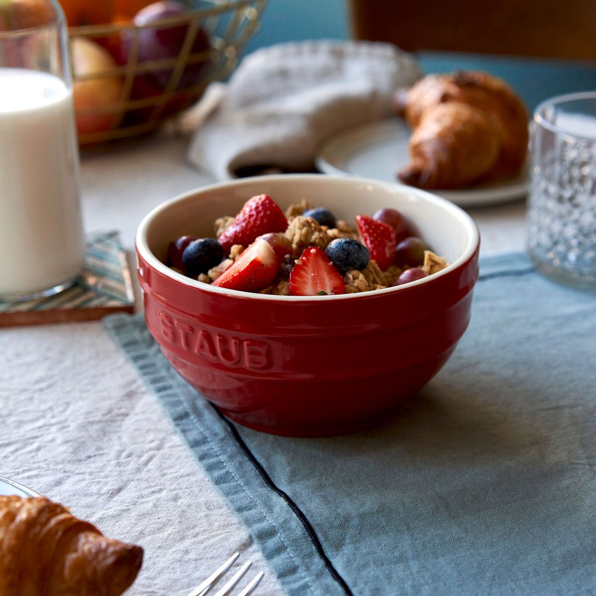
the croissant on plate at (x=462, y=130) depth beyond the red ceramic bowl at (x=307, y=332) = 0.23 m
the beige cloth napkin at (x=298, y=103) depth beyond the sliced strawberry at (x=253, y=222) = 0.26 m
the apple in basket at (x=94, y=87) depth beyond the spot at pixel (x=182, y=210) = 0.20 m
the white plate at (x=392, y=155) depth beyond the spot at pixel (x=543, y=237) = 0.13 m
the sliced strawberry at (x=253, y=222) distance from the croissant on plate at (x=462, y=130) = 0.24 m
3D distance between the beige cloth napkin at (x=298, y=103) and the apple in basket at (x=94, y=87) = 0.14 m
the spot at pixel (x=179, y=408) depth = 0.53 m
